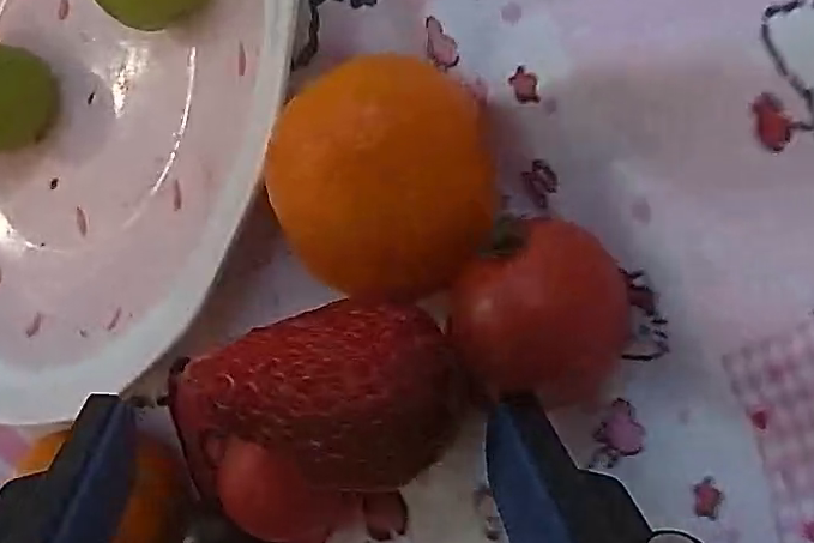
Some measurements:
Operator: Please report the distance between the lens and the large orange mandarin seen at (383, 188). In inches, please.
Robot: around 5 inches
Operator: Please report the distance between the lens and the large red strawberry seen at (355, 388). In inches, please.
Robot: around 4 inches
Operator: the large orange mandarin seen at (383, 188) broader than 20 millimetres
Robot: yep
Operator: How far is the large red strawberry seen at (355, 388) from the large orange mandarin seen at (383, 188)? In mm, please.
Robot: around 32 millimetres
